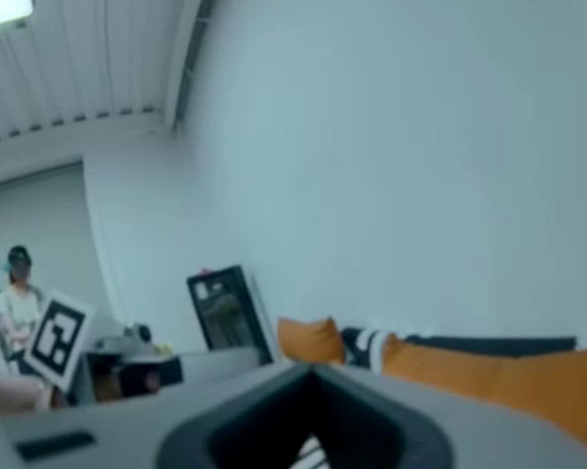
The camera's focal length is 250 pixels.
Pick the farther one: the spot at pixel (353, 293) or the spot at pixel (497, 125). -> spot at pixel (353, 293)
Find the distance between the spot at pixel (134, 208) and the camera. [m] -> 2.19
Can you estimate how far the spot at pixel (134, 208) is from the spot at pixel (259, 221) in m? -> 1.63
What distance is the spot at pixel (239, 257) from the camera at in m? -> 1.70
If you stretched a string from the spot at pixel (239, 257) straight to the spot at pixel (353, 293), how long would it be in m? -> 1.07
